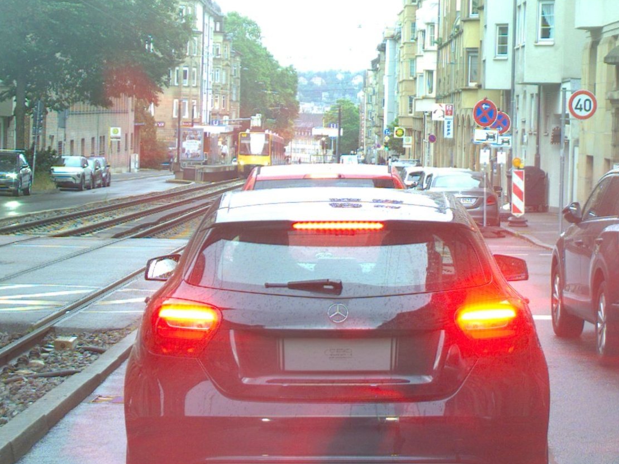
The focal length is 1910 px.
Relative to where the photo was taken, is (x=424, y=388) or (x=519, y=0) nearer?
(x=424, y=388)

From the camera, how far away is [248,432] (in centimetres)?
757

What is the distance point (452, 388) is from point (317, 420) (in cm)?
55

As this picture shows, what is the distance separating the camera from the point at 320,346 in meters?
7.59

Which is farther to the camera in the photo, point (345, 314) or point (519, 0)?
point (519, 0)

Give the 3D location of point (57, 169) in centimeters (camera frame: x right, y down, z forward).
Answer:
(-1026, -253, 7836)

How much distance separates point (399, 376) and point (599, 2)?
41796mm

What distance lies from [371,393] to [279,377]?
0.37 m

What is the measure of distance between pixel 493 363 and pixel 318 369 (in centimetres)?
71

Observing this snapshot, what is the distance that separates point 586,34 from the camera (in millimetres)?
56346

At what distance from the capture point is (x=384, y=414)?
755 centimetres

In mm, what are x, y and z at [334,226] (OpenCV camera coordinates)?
(99, -21, 7688)

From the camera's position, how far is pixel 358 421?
7.55 m

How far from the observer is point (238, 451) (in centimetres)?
754

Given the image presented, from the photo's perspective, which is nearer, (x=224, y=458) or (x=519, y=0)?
(x=224, y=458)

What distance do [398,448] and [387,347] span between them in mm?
395

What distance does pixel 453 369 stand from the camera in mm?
7595

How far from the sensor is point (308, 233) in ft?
25.2

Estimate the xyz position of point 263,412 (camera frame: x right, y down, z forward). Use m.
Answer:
(-0.18, 0.71, 7.58)

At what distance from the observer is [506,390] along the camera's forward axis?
7582 mm

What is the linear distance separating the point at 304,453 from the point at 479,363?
2.61 ft
